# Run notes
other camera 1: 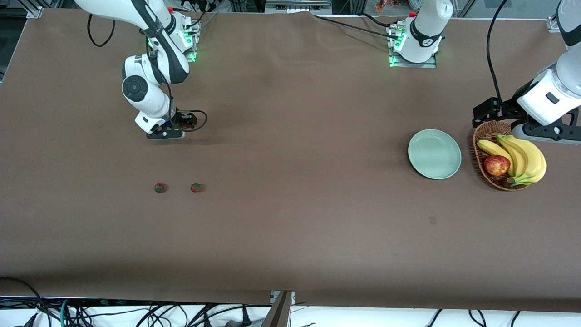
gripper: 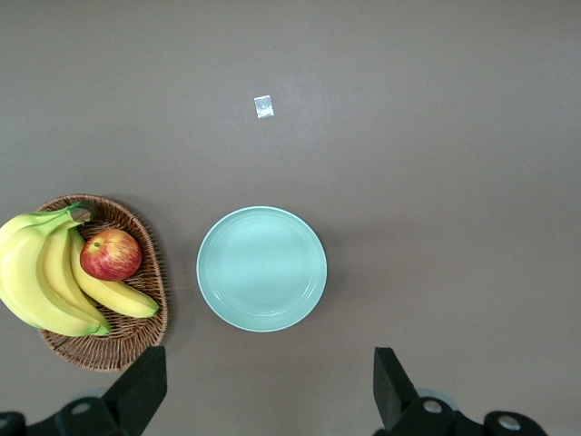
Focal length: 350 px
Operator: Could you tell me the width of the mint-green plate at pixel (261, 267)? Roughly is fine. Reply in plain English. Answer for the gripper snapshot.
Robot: For the mint-green plate at pixel (261, 267), the width is 198mm.
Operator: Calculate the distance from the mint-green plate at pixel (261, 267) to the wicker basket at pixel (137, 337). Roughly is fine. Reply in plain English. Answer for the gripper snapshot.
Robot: The straight-line distance between the mint-green plate at pixel (261, 267) and the wicker basket at pixel (137, 337) is 231mm.
